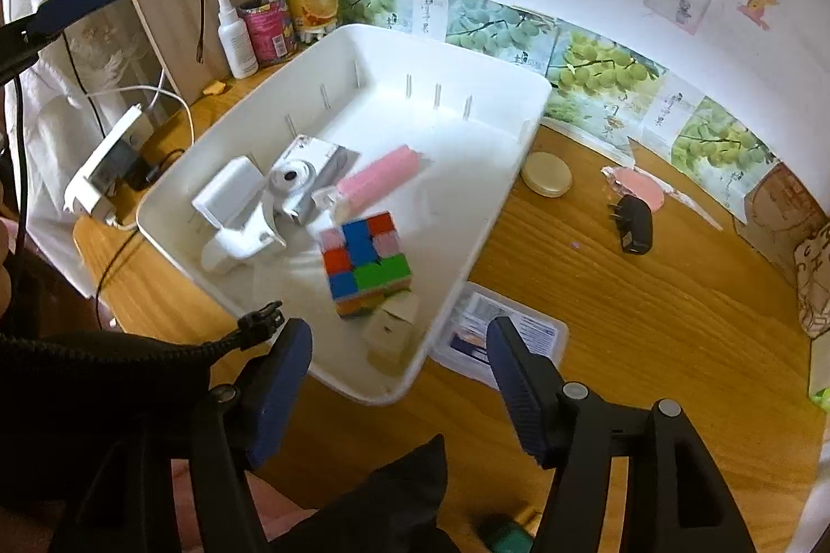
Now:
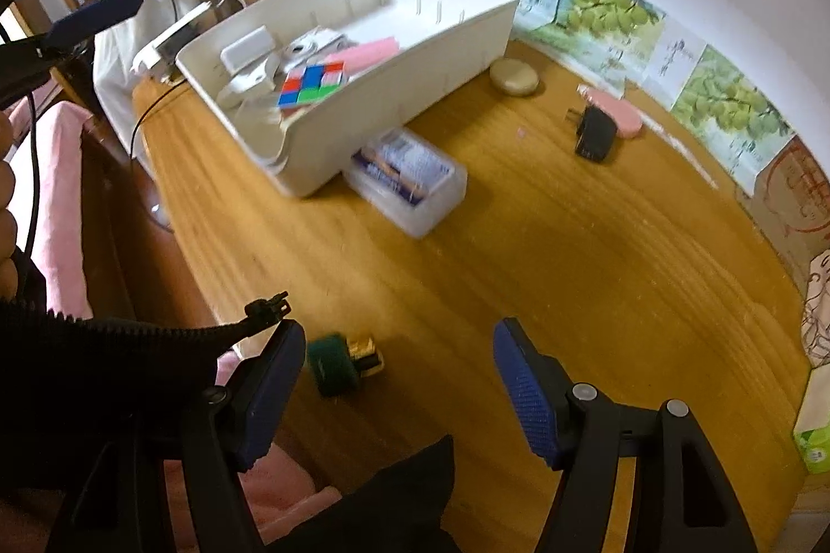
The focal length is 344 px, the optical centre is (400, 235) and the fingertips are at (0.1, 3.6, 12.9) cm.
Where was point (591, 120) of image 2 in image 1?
[633, 213]
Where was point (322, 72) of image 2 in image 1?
[369, 234]
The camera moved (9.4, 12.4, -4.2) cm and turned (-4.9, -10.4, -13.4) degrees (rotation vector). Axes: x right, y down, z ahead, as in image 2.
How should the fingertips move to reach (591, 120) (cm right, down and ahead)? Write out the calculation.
Match in image 1: (633, 213)
Lens distortion: too large to triangulate
Depth by eye ≈ 27.2 cm
Right of the camera ≈ 17.8 cm
Down from the camera ≈ -10.7 cm
From the fingertips = (right, down, depth) − fingertips = (17.8, -10.7, 27.2) − (0.1, 3.6, 12.9) = (17.7, -14.3, 14.3) cm
Between the fingers? no
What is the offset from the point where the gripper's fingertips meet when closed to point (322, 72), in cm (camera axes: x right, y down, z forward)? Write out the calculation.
Match in image 1: (369, 234)
Lens distortion: too large to triangulate
Depth by eye ≈ 27.4 cm
Right of the camera ≈ -6.9 cm
Down from the camera ≈ -14.4 cm
From the fingertips = (right, down, depth) − fingertips = (-6.9, -14.4, 27.4) − (0.1, 3.6, 12.9) = (-7.0, -18.0, 14.5) cm
Between the fingers? no
